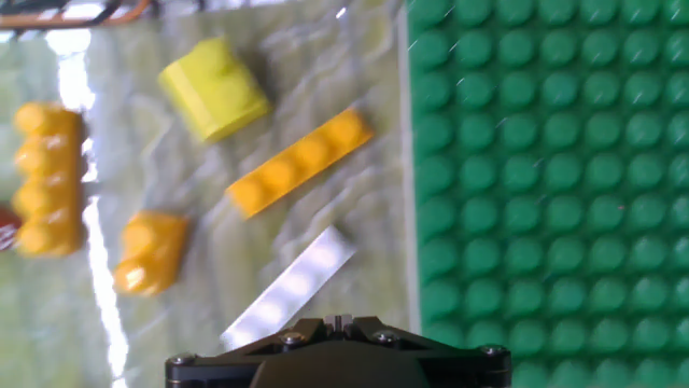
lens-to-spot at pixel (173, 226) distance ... 40.9 cm
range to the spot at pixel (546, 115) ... 38.1 cm
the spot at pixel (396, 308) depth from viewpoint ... 43.6 cm
